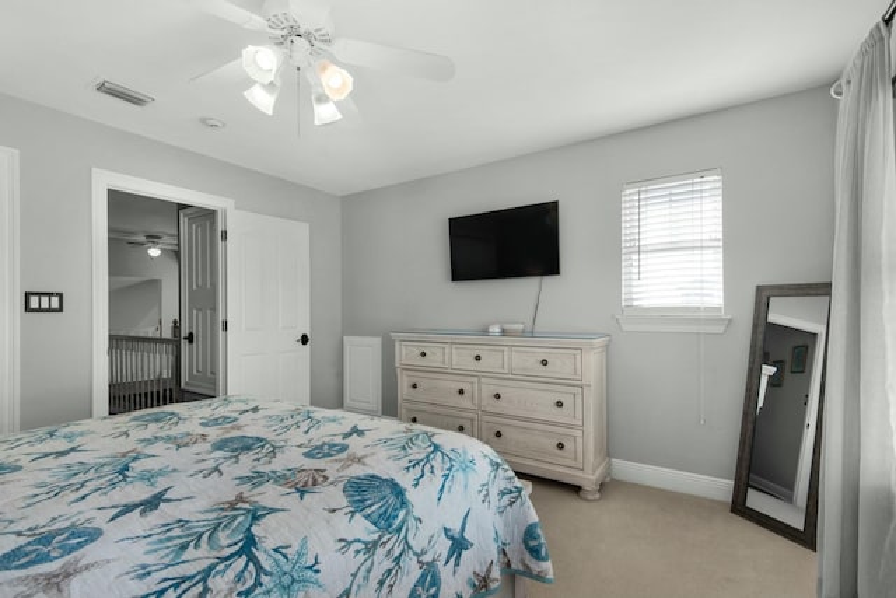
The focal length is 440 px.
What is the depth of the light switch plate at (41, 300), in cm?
260.7
